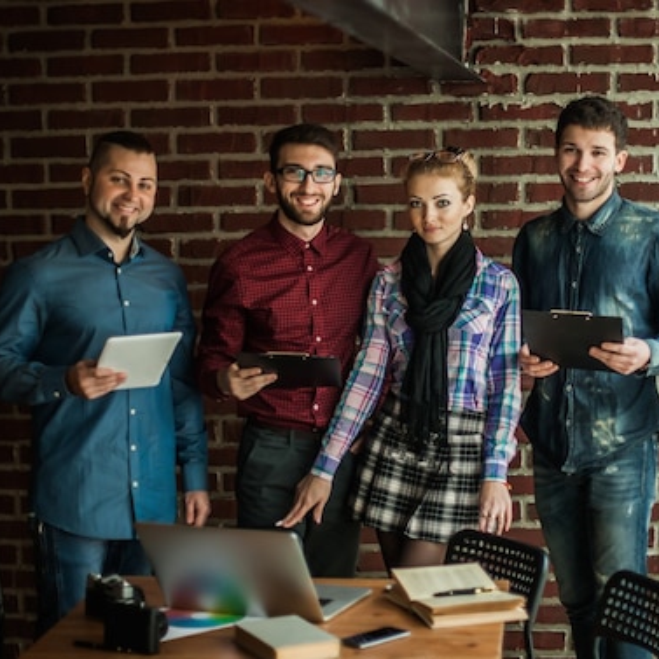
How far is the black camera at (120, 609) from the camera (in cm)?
225.8
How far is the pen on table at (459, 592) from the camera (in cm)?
245.7
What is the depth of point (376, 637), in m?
2.31
